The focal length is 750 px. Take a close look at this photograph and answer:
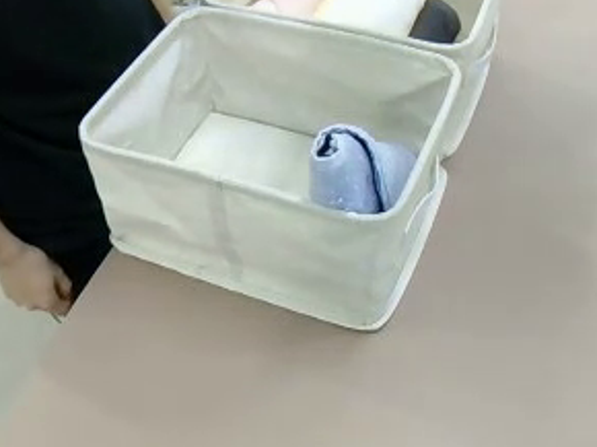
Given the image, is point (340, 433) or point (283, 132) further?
point (283, 132)

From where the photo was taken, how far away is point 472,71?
0.724m

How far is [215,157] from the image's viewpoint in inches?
30.36

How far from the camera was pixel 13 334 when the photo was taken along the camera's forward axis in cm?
166.2

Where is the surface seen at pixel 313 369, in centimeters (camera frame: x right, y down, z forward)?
(1.3, 12.0, 61.0)

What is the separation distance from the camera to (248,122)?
0.806m

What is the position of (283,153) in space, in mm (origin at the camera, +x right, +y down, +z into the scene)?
(-15, -73, 773)

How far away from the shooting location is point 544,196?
73.7 cm

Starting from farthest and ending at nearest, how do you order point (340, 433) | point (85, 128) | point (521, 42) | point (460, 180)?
1. point (521, 42)
2. point (460, 180)
3. point (85, 128)
4. point (340, 433)

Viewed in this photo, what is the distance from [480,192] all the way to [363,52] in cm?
18.3

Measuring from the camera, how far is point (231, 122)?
806 millimetres

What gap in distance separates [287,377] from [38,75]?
17.06 inches

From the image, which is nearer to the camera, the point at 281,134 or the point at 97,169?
the point at 97,169

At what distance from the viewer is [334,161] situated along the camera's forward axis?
0.513m

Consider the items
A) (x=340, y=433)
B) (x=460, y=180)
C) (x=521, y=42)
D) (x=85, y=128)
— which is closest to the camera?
(x=340, y=433)

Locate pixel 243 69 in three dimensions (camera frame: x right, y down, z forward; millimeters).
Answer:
(-55, -161, 764)

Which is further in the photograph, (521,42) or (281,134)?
(521,42)

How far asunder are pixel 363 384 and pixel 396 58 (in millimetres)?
296

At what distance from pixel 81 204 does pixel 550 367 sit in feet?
1.914

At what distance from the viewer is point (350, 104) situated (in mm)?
738

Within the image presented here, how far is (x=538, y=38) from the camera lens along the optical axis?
3.008ft

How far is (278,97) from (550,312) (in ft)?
1.138

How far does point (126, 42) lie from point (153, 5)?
9.9 centimetres
